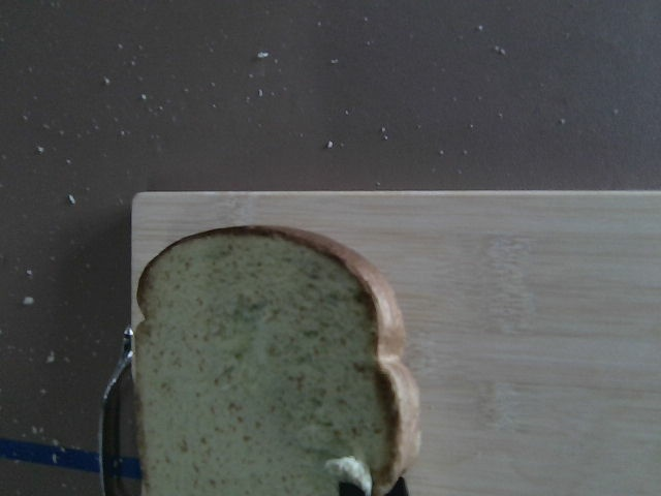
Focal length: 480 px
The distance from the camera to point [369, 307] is 15.7 cm.
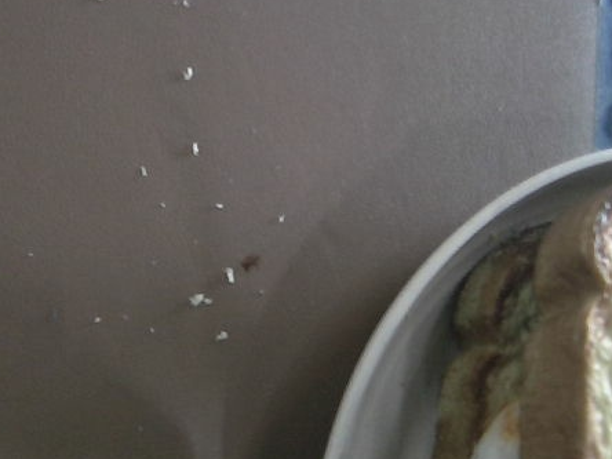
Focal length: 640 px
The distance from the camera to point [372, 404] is 16.8 cm.
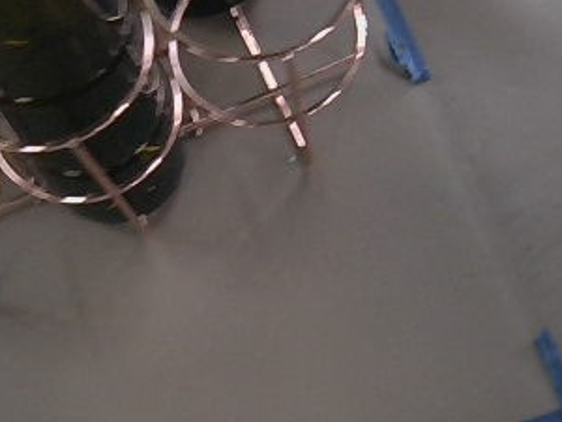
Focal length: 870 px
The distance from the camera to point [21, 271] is 42.4 cm.
